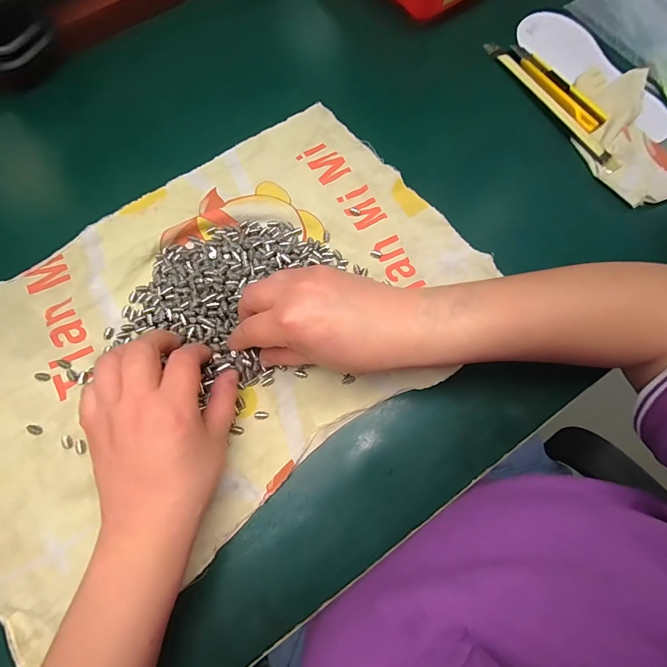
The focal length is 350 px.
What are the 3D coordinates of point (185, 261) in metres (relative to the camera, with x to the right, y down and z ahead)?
(-0.128, -0.062, 0.305)

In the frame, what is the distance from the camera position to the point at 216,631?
0.238m

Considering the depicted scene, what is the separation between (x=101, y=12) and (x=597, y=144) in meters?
0.544

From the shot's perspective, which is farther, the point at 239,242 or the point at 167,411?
the point at 239,242

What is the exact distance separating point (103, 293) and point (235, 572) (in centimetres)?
24.6

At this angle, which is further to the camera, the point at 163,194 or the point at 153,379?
the point at 163,194

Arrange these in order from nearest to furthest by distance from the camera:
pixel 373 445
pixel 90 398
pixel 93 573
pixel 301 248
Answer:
pixel 93 573 < pixel 90 398 < pixel 373 445 < pixel 301 248

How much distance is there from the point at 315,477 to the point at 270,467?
3.5cm

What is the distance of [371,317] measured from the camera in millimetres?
216

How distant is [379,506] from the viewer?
0.851 feet

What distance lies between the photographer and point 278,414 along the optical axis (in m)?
0.279

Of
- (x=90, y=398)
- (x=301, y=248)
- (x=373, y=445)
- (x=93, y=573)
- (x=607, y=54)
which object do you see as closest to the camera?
(x=93, y=573)

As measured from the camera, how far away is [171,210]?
0.331 m

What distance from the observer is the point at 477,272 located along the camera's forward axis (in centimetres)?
31.3

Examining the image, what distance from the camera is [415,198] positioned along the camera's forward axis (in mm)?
336

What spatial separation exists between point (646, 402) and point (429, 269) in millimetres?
181

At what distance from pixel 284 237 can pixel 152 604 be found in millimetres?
273

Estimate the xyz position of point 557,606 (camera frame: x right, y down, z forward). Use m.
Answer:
(0.117, 0.142, 0.184)

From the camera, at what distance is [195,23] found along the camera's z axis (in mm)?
436

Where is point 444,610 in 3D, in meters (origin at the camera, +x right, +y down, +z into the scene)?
(0.066, 0.164, 0.209)

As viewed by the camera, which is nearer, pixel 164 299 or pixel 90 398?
pixel 90 398

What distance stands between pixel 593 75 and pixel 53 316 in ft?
1.933

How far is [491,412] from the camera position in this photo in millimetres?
286
